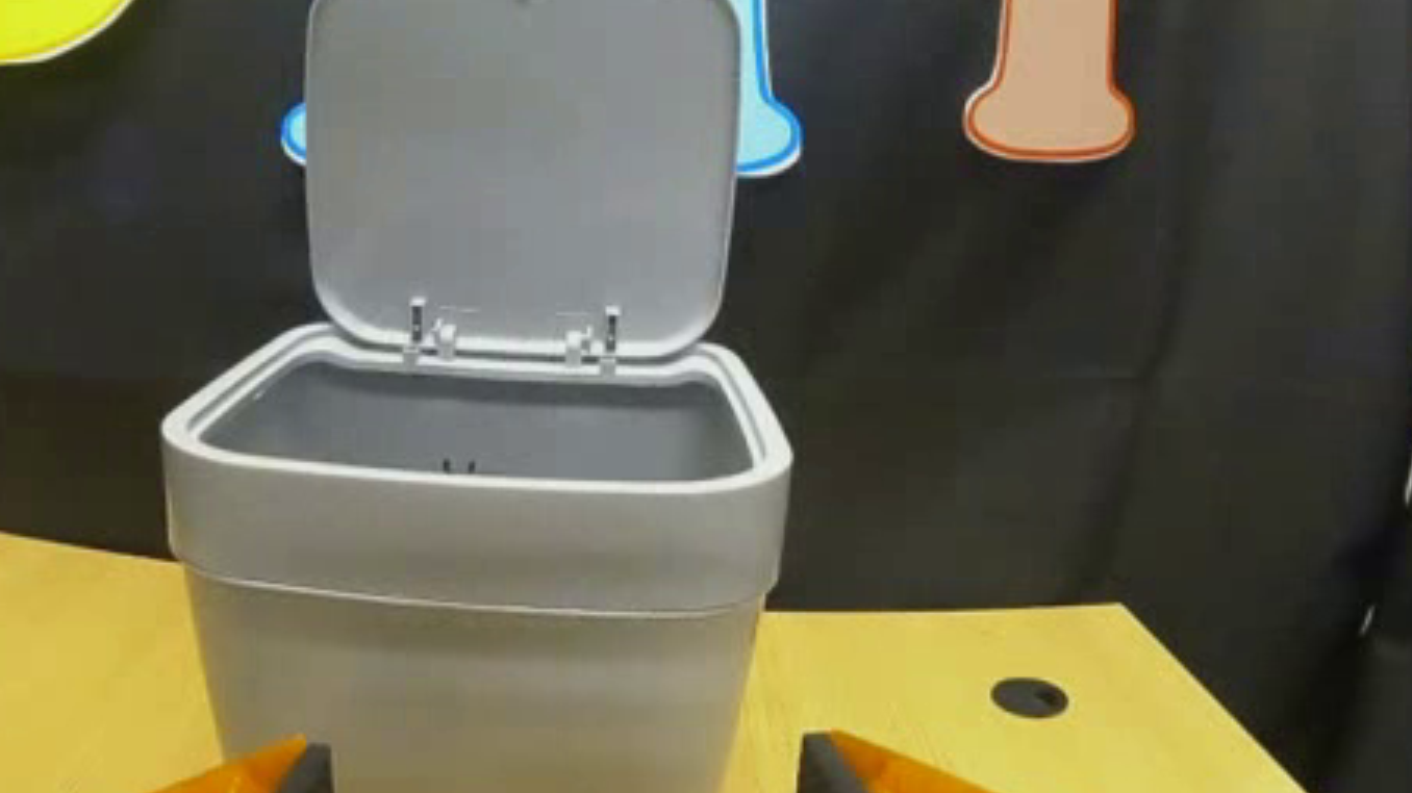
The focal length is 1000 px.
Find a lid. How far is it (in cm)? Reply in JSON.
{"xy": [520, 79], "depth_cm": 41.7}
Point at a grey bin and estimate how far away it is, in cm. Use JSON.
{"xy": [438, 641], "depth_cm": 27.8}
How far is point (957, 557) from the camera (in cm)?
73.6
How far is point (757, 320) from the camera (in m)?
0.682
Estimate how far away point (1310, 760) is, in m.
0.636
